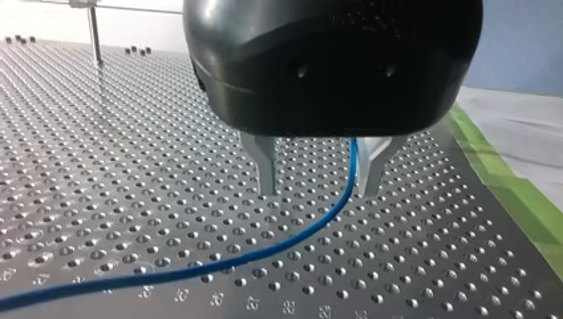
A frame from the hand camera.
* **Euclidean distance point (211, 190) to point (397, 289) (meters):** 0.16
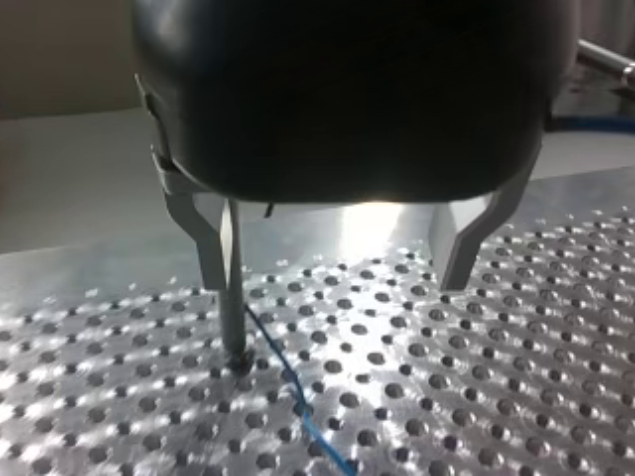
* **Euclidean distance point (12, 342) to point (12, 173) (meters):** 1.82
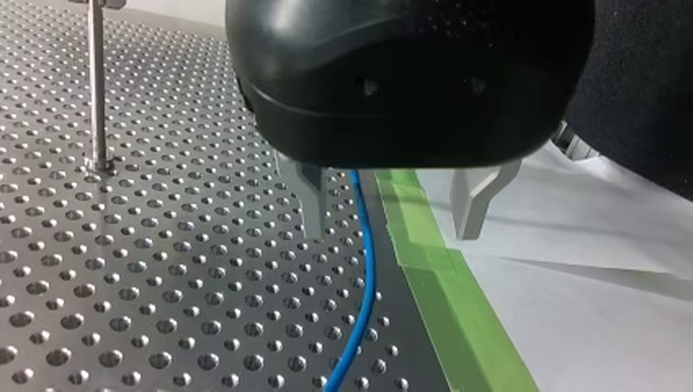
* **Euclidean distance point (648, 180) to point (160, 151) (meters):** 0.56
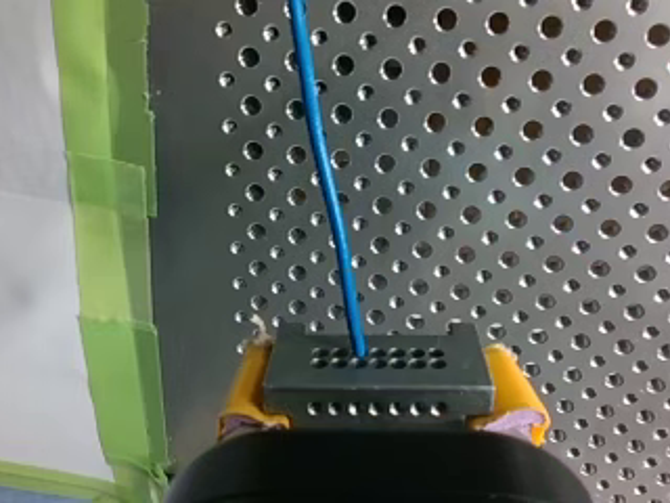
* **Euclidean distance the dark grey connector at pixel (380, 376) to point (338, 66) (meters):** 0.18
